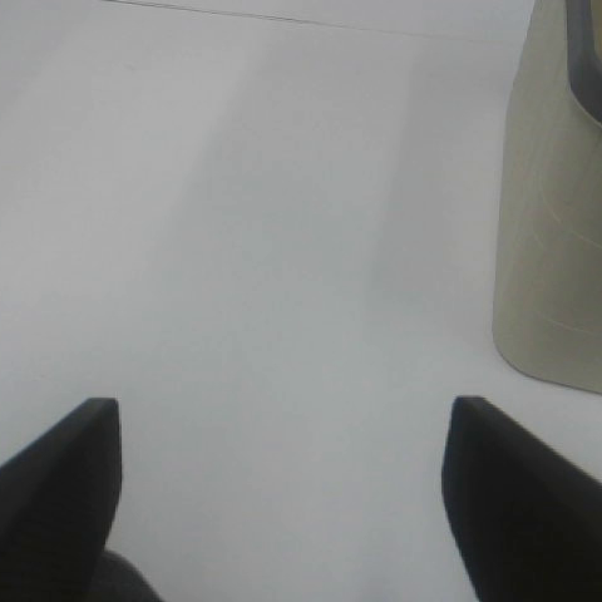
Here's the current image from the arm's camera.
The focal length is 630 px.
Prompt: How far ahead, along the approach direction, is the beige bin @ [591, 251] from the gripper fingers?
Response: 19.2cm

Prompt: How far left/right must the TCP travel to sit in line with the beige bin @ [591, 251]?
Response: right 15.6cm

